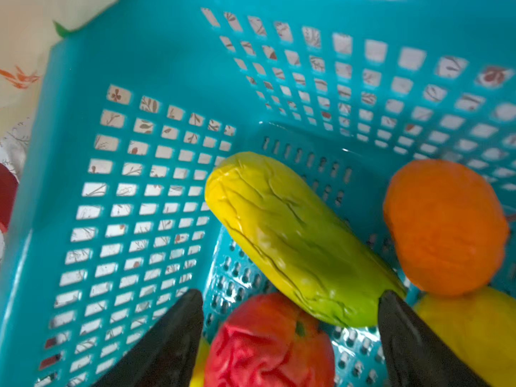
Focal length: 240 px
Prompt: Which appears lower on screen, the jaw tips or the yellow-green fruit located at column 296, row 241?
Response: the jaw tips

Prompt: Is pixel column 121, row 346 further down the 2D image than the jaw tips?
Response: yes

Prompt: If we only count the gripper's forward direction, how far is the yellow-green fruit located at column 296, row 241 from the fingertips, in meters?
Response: 0.031 meters

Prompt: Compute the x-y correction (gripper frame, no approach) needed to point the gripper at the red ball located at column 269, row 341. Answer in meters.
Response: left: 0.009 meters, then down: 0.037 meters

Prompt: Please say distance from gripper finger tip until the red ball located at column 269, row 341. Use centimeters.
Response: 3.9 centimeters

